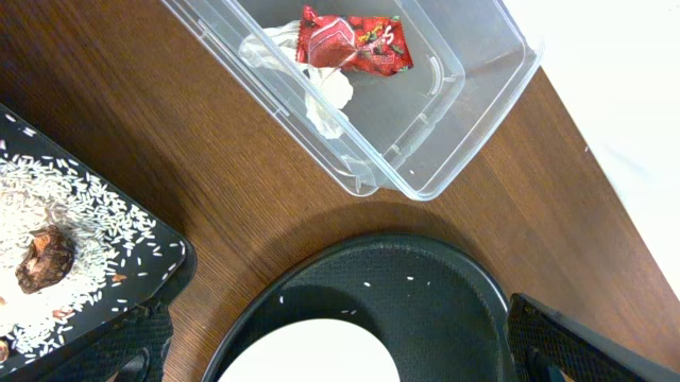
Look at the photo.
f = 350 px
If we only count the gripper's forward direction, how far is the red wrapper from the fingertips? A rough figure will do. 259 mm
lateral delta fingertips to the red wrapper
A rough figure will do. 10 mm to the right
Forward distance along the gripper's axis, fingertips to the black tray at (x=154, y=288)? A rough figure will do. 140 mm
What direction, left or right, puts the gripper in line with the black tray at (x=154, y=288)? Left
